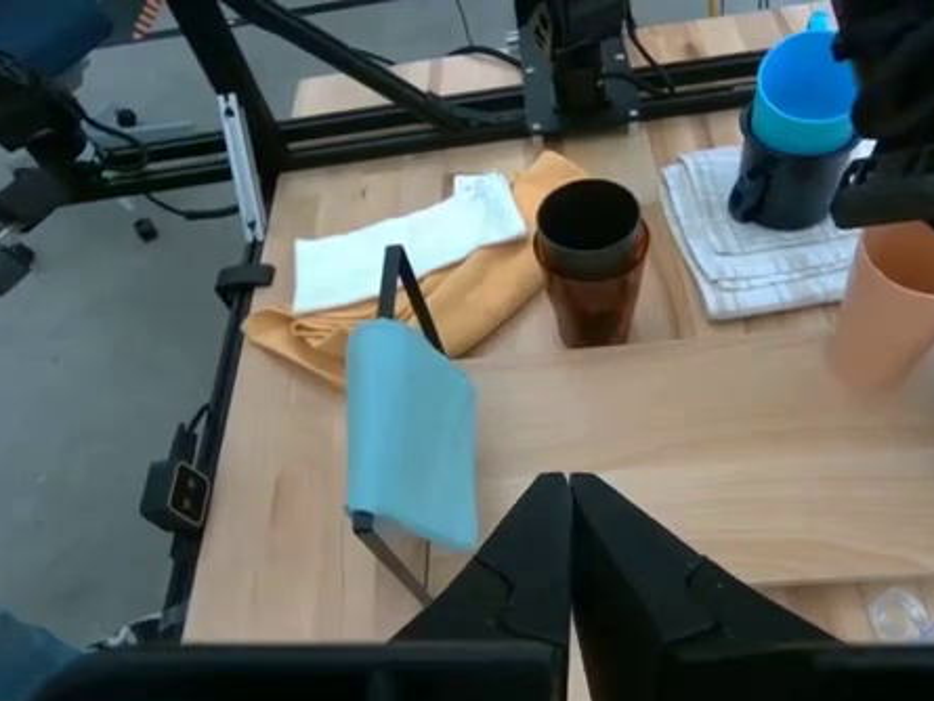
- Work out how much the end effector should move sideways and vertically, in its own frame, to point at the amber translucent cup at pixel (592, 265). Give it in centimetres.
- Right by 4.9 cm, down by 3.9 cm
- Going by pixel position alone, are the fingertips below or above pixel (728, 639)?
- Above
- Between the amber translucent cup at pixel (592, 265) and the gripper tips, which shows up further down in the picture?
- The gripper tips
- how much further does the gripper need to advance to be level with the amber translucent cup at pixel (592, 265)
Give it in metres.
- Roughly 0.398 m
